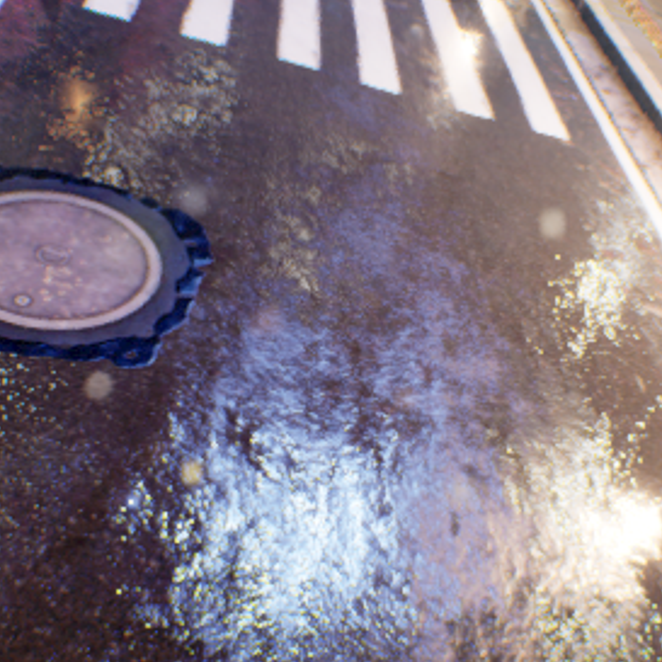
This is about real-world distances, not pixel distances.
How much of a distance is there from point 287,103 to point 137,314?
8.67ft

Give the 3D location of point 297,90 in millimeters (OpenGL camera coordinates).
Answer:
(-251, 1811, -5984)

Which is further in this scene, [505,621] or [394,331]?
[394,331]

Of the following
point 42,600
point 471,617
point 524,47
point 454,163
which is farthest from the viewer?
point 524,47

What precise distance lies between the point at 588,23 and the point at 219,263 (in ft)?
22.7

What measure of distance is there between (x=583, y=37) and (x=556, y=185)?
3828mm

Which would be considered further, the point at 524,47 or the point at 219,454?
the point at 524,47

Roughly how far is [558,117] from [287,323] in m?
4.29

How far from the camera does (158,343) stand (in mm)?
3673

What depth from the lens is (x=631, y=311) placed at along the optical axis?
16.6ft

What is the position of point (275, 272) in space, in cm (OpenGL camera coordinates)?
(-30, 31, -430)

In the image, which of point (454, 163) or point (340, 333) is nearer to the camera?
point (340, 333)

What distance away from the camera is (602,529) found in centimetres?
359

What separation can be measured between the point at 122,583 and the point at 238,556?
0.44 metres

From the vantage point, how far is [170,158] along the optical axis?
15.8ft

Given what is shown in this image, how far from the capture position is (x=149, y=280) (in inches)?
156

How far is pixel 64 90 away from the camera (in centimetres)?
504

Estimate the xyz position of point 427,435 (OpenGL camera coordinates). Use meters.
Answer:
(0.47, -0.51, -3.73)

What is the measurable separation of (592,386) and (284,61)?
11.9 ft

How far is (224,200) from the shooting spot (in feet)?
15.3

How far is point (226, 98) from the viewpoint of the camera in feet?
18.3

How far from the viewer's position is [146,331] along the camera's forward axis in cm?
371

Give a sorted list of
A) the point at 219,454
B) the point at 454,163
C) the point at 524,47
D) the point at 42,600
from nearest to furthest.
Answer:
the point at 42,600 → the point at 219,454 → the point at 454,163 → the point at 524,47
